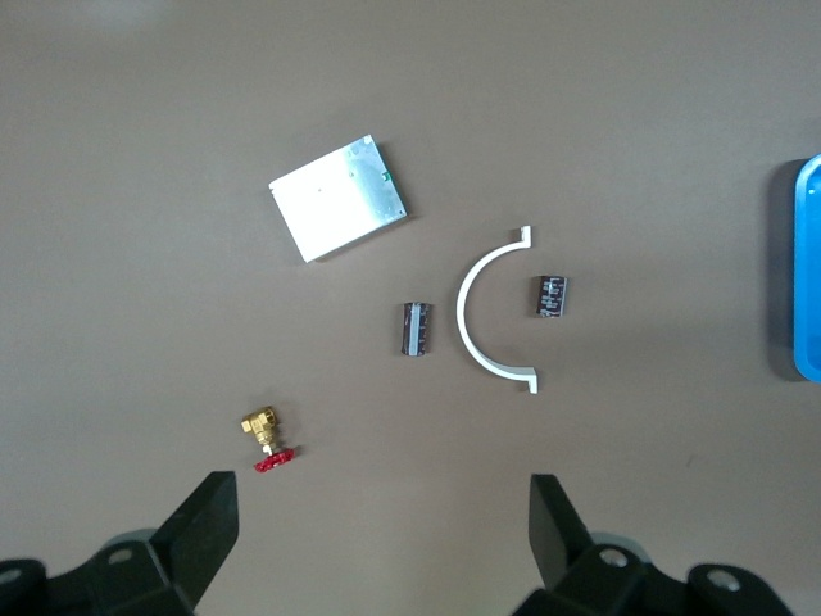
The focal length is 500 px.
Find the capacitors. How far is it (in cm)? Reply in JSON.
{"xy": [416, 329], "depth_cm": 58.9}
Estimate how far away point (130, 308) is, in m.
0.631
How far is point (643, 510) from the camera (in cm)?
63.8
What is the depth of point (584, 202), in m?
0.590
